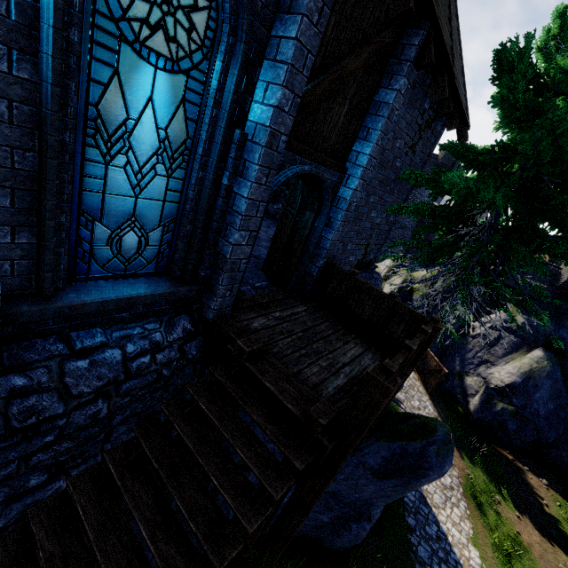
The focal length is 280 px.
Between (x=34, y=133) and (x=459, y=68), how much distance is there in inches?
408

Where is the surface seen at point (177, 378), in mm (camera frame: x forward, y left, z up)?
(4805, 1809, -1599)

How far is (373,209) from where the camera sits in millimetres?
8578

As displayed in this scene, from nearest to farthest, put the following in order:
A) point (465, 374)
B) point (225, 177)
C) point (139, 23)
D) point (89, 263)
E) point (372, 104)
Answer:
1. point (139, 23)
2. point (89, 263)
3. point (225, 177)
4. point (372, 104)
5. point (465, 374)

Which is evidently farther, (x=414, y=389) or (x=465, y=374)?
(x=465, y=374)

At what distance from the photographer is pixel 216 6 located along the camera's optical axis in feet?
9.96

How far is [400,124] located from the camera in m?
7.12

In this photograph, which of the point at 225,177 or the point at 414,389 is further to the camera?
the point at 414,389

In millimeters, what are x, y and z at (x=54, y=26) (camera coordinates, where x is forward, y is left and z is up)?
(2176, 1758, 1975)

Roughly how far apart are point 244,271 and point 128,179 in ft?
7.90

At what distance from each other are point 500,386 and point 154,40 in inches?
955

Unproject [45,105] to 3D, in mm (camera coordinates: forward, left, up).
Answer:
(2381, 1998, 1499)

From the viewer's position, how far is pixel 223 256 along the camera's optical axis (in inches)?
178

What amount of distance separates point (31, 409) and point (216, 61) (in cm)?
446

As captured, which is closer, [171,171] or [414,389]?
[171,171]

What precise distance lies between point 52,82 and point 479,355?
25567 mm

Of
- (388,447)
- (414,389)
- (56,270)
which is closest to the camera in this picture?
(56,270)

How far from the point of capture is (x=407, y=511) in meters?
11.9

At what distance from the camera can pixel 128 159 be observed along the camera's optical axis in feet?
10.4

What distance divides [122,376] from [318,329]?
364cm

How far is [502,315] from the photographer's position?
21.1 metres

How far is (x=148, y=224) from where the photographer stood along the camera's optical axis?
3734mm

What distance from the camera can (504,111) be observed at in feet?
21.4
